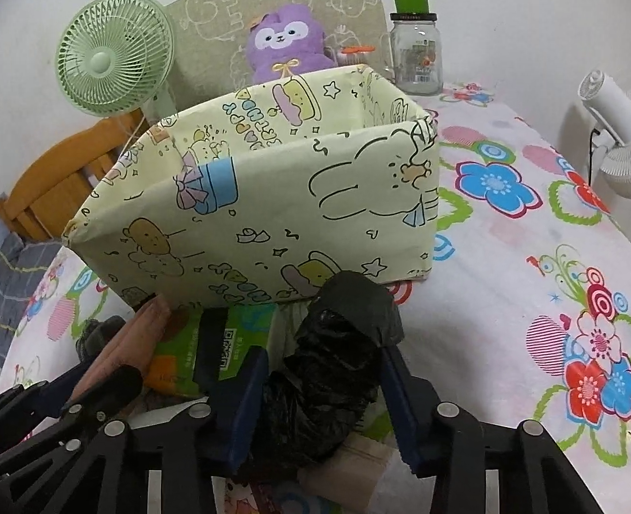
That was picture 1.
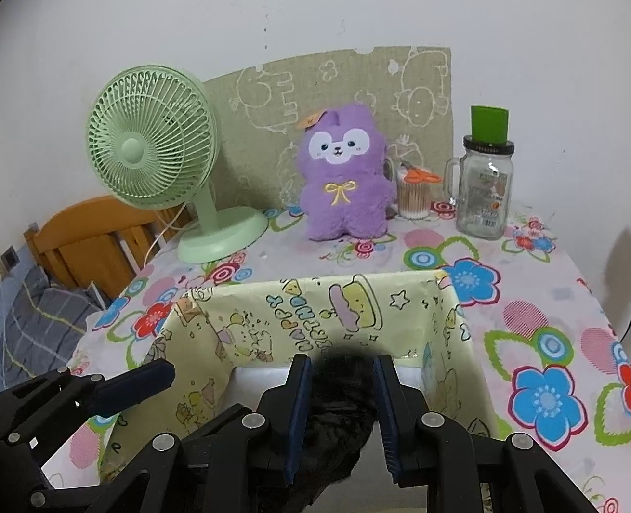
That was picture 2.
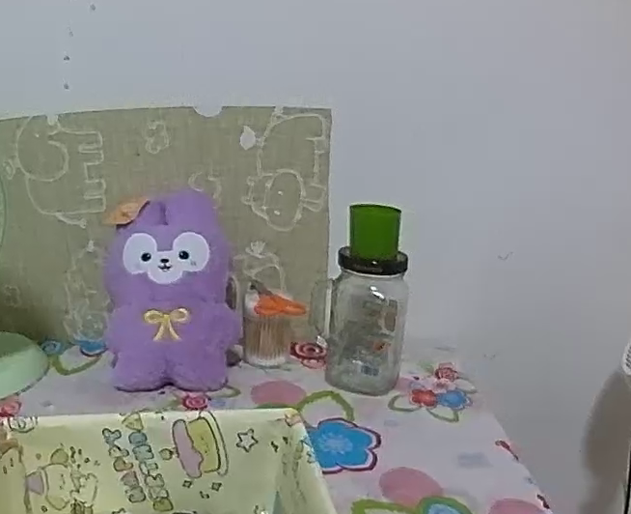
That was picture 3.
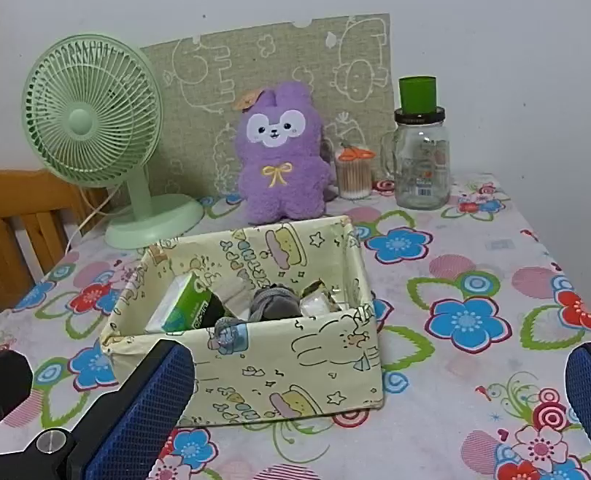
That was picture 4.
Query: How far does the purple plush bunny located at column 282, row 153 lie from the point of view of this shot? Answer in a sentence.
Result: It's roughly 64.8 cm from the lens.
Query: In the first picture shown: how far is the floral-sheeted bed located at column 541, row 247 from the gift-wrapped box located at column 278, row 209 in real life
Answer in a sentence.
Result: It's about 18.2 cm.
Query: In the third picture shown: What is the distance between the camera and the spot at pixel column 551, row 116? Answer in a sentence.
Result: It's about 72.5 cm away.
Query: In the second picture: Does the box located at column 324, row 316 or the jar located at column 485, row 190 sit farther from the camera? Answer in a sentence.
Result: I'd go with the jar.
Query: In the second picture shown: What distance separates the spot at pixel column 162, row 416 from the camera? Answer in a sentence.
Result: I'd estimate 15.3 cm.
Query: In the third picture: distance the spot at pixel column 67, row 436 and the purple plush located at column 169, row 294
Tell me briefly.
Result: Estimated: 26.6 cm.
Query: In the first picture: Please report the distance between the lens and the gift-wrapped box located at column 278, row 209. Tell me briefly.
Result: Close to 12.2 cm.
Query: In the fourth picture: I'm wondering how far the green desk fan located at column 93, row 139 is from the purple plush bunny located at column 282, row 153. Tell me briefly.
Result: 27.3 cm
